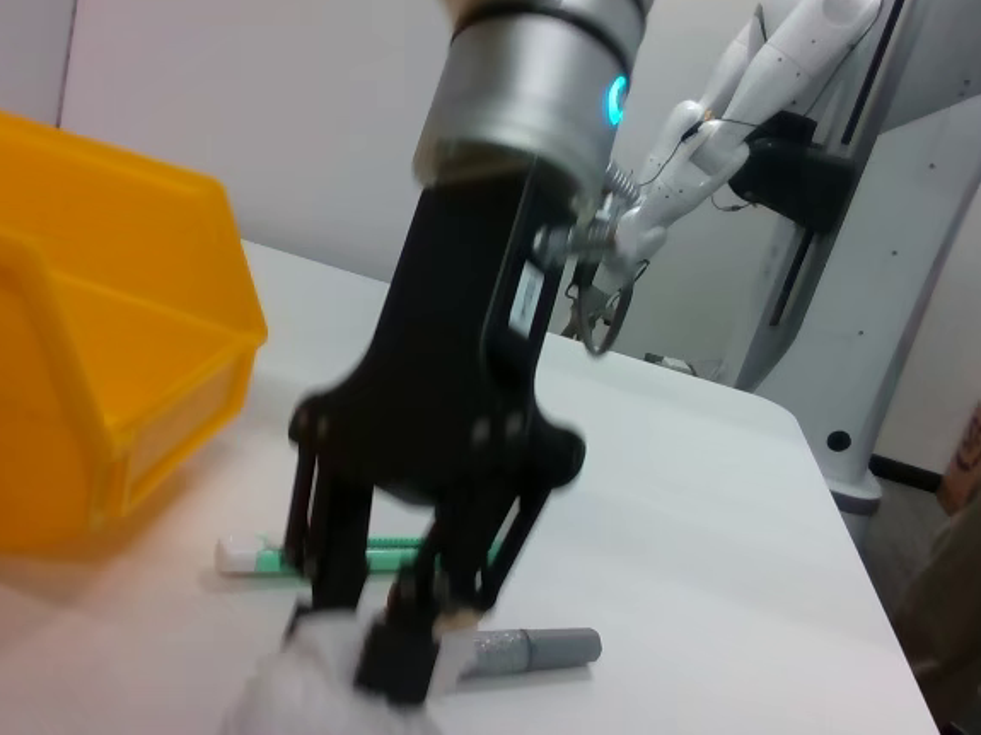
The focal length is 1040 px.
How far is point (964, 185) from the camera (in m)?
1.87
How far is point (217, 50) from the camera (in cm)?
80.4
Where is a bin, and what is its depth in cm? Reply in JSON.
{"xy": [48, 326], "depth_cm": 32.2}
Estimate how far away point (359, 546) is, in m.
0.31
